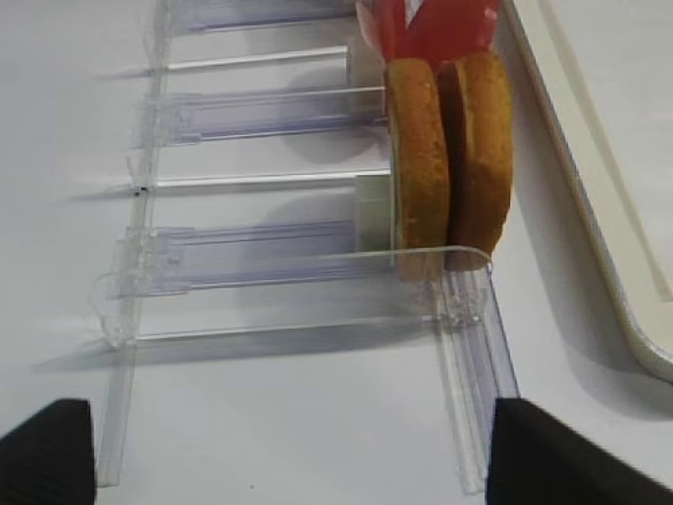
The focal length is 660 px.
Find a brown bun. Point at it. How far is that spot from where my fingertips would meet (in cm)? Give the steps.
Where the fingertips would meet: at (295, 444), depth ≈ 12.1 cm
Brown bun: at (474, 81), depth ≈ 26.4 cm
Forward = object depth − fingertip depth = 26.4 − 12.1 = 14.3 cm
Right of the fingertips ≈ 7.2 cm
Down from the fingertips ≈ -11.2 cm
Straight-line distance = √(forward² + right² + down²) = √(14.3² + 7.2² + (-11.2)²) = 19.5 cm
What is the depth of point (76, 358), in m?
0.323
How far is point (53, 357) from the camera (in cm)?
32.4
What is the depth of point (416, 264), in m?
0.286
